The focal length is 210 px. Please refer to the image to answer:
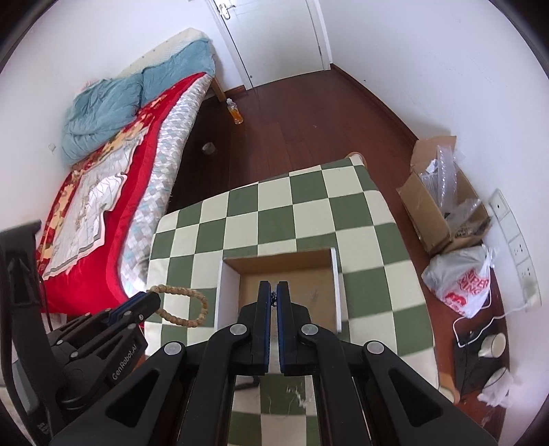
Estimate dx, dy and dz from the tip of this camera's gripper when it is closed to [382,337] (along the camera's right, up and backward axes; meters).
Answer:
(0.168, -0.124, -0.137)

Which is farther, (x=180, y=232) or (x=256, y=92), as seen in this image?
(x=256, y=92)

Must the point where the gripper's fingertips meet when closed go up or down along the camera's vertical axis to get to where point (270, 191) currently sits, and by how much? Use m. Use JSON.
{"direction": "up", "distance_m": 0.129}

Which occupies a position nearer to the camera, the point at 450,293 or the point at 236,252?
the point at 236,252

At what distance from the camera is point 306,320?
0.089 metres

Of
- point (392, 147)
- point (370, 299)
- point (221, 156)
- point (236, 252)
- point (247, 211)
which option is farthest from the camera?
point (221, 156)

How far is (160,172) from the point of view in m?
0.670

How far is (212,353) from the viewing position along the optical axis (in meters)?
0.064

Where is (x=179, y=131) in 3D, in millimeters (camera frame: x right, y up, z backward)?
(-430, 470, -826)

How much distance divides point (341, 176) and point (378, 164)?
69.2cm

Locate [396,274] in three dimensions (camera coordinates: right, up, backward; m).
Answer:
(0.206, -0.069, -0.305)

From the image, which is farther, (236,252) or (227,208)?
(227,208)

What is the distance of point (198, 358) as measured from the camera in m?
0.066

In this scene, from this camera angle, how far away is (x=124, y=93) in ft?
3.777

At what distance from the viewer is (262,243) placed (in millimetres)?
406

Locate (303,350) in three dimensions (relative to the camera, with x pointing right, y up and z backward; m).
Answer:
(0.012, -0.045, -0.071)

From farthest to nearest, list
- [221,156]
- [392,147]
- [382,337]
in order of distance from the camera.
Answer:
[221,156] > [392,147] > [382,337]

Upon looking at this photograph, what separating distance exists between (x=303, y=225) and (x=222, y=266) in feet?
0.556

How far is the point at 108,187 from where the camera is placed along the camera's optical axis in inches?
27.15

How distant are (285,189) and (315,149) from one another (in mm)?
783

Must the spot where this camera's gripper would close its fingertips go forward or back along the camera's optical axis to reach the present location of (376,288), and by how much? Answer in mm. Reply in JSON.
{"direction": "forward", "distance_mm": 177}

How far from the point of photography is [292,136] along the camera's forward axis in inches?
47.93

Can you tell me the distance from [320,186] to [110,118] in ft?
5.872

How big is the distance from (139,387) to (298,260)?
295mm

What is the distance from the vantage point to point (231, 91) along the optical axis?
1835 mm

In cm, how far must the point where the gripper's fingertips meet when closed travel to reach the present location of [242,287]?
25.5

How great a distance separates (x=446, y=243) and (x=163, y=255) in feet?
2.816
